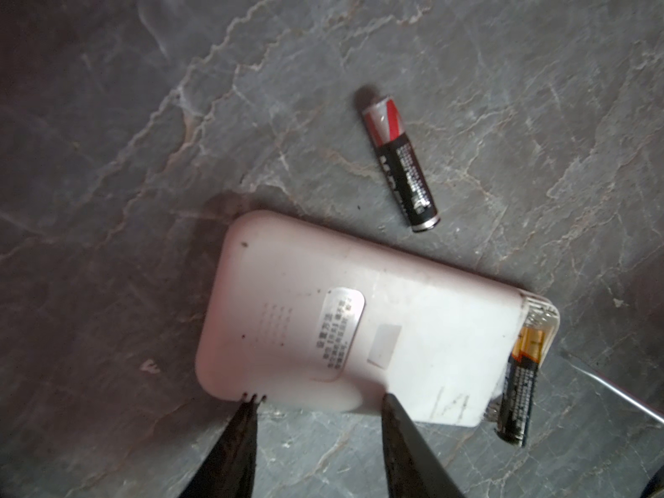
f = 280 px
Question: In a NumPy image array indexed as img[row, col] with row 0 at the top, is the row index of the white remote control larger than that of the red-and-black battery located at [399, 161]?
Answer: Yes.

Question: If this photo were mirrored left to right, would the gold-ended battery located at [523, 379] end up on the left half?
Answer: Yes.

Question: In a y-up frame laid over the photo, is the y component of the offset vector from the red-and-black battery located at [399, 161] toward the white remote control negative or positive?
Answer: Negative.

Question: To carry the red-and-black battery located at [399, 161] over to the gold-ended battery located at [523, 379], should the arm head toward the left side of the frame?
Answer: No.

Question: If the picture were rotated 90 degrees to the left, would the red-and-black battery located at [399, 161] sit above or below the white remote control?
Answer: Above.

